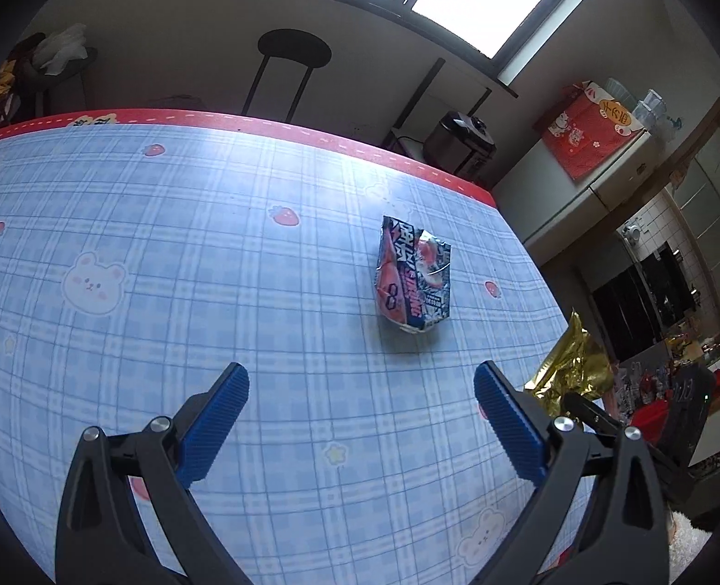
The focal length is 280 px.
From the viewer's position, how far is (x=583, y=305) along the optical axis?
7.827 ft

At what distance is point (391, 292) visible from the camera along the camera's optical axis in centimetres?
23.6

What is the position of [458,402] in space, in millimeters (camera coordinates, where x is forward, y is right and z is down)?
(241, 92, 104)

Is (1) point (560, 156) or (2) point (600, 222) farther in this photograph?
(2) point (600, 222)

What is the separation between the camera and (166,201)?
8.25 inches

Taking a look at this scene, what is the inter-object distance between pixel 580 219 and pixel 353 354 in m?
1.715

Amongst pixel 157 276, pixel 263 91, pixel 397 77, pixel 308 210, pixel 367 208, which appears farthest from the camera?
pixel 397 77

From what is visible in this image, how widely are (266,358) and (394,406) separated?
4.21 inches

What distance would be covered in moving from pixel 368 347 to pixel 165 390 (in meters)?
0.161

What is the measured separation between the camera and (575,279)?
2.582 meters

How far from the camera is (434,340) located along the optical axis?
0.265 m

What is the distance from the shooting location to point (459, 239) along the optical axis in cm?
36.8

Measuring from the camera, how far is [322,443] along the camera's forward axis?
0.178 m

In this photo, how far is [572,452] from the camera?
0.050 meters

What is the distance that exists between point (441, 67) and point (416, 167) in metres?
0.984

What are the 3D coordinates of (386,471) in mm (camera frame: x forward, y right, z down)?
(184, 19, 136)

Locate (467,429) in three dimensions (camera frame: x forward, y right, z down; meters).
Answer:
(0.230, 0.099, 0.128)

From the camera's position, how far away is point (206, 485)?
13.0 cm

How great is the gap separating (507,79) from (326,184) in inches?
58.91

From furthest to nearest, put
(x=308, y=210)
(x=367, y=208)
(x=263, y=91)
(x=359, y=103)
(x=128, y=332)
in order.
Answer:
1. (x=359, y=103)
2. (x=263, y=91)
3. (x=367, y=208)
4. (x=308, y=210)
5. (x=128, y=332)

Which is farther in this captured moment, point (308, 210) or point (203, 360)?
point (308, 210)

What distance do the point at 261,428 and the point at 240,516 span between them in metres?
0.067

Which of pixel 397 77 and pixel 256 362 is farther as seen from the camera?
pixel 397 77
